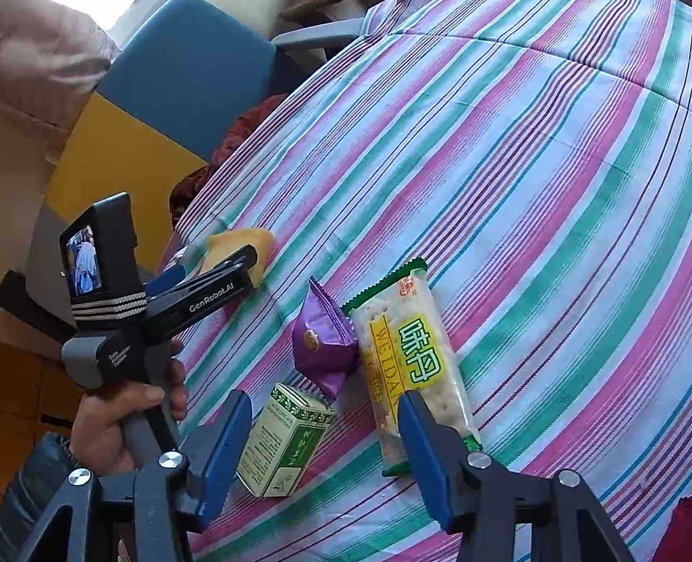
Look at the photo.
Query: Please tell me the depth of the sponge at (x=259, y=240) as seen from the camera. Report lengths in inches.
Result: 11.5 inches, roughly.
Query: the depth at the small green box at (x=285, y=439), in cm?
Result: It's about 16.8 centimetres away.
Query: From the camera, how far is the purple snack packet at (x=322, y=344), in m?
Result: The camera is 0.166 metres from the purple snack packet at (x=322, y=344).
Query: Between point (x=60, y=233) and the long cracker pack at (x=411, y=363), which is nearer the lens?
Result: The long cracker pack at (x=411, y=363), I think.
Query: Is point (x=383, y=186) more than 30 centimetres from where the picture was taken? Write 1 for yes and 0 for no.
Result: 0
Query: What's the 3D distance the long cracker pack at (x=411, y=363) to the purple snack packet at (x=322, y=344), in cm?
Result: Estimated: 4.7 centimetres.
